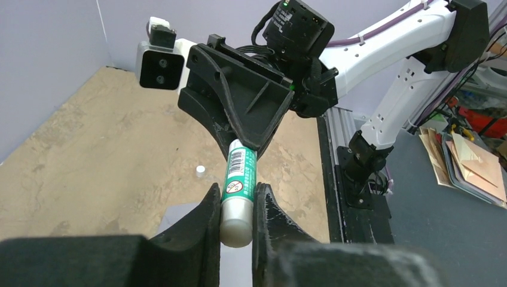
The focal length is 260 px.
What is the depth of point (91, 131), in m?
0.623
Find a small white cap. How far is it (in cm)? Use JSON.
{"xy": [199, 170], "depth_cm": 58.7}
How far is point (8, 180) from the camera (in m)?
0.501
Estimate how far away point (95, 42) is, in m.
0.752
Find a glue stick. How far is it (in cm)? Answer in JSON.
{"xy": [231, 212], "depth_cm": 10.0}
